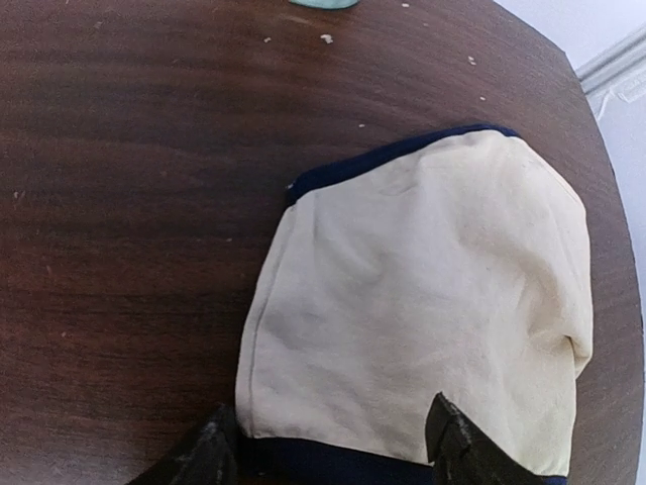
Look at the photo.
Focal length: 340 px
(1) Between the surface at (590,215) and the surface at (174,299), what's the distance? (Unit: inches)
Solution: 11.2
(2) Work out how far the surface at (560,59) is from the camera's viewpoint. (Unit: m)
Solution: 0.296
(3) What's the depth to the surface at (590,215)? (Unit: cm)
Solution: 21.6
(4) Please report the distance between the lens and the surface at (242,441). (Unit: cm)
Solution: 9.1
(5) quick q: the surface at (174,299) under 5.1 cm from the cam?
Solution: No
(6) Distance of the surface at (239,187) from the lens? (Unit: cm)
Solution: 11.6
